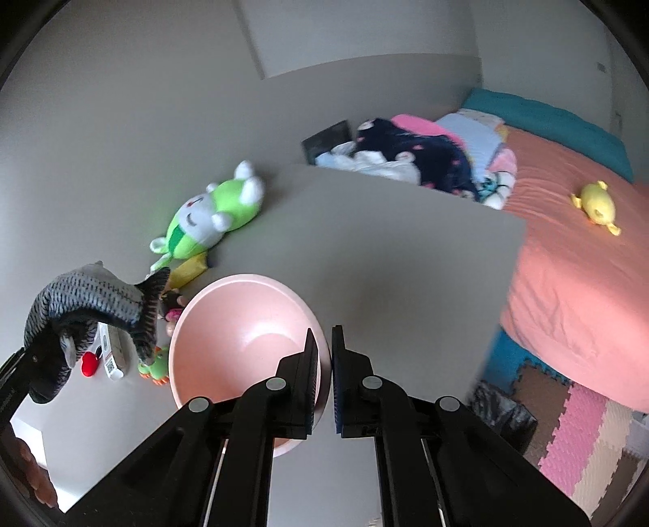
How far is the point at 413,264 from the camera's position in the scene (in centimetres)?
25.9

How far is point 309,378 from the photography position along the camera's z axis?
0.276 feet

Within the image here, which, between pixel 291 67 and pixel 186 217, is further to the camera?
pixel 291 67

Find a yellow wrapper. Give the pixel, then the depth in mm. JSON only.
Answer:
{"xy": [189, 270], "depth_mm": 333}

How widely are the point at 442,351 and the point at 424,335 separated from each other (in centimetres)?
2.3

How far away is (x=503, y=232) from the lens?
0.255 meters

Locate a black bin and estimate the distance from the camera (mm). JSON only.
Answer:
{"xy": [503, 414], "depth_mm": 508}

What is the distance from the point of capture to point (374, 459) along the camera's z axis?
0.487ft

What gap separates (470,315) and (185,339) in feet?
0.756

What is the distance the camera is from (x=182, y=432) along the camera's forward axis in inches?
2.08

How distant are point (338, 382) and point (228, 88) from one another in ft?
1.627

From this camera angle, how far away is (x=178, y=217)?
0.332 metres

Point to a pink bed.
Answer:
(568, 251)

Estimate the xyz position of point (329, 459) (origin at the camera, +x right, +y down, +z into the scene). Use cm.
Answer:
(0.4, 14.5, 15.6)

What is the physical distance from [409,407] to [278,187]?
1.515 ft

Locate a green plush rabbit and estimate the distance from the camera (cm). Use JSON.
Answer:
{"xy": [211, 215], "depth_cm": 33.5}

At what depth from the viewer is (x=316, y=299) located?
10.30 inches

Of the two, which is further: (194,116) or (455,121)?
(455,121)

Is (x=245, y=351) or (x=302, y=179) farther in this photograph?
(x=302, y=179)

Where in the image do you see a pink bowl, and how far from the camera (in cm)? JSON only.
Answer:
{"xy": [239, 341], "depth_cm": 14.0}

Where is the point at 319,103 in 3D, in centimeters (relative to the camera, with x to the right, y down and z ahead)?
(-1.3, -40.7, 49.5)

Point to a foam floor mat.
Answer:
[576,442]

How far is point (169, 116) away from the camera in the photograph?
0.294 metres
